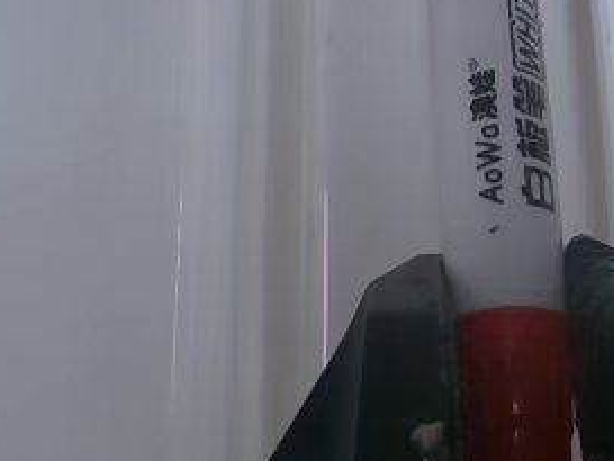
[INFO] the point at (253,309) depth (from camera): 5.4 in
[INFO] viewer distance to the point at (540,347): 3.5 in
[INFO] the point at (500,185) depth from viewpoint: 3.7 in
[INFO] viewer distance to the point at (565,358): 3.5 in
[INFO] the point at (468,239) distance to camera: 3.7 in
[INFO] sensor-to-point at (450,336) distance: 3.1 in
